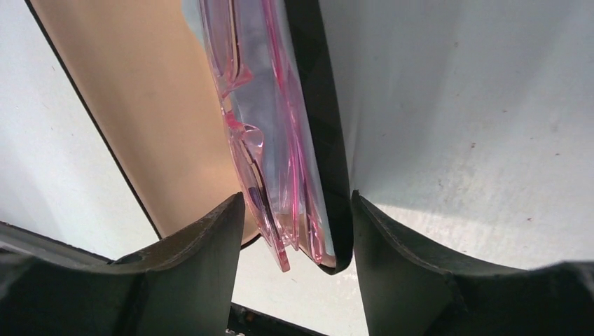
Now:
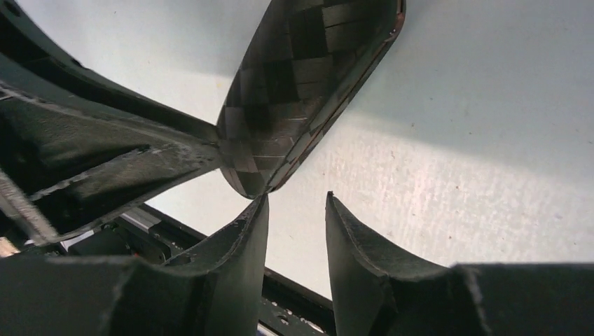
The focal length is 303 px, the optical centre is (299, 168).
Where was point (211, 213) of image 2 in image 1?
hidden
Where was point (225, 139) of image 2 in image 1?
moved
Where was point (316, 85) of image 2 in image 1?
moved
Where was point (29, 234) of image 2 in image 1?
moved
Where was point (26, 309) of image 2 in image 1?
on the gripper
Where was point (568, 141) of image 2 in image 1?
out of view
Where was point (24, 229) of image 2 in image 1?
out of view
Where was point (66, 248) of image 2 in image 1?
out of view
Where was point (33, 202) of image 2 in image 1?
out of view
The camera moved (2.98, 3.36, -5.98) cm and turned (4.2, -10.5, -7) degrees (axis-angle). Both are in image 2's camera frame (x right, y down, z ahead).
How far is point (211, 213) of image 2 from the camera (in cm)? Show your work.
In image 1: hidden, so can't triangulate
Depth by eye ≈ 30.8 cm
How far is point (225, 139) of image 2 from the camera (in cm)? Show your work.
In image 1: it moved, so can't triangulate
Depth by eye ≈ 18.7 cm
